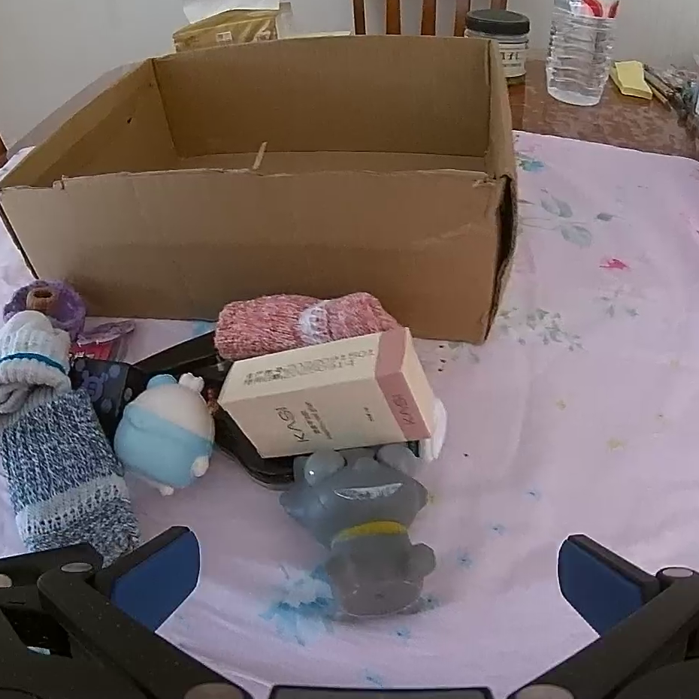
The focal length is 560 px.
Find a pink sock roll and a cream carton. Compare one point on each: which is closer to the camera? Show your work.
Pink sock roll: pixel (288, 324), depth ≈ 23.7 cm
Cream carton: pixel (325, 394), depth ≈ 20.8 cm
Compare the depths: 20.8 < 23.7
Answer: cream carton
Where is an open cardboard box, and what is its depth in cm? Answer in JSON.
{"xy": [264, 252], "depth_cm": 26.4}
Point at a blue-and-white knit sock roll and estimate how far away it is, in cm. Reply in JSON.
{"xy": [62, 485], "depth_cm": 20.4}
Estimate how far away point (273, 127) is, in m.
0.421
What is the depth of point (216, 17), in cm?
53.6
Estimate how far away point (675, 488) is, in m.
0.239
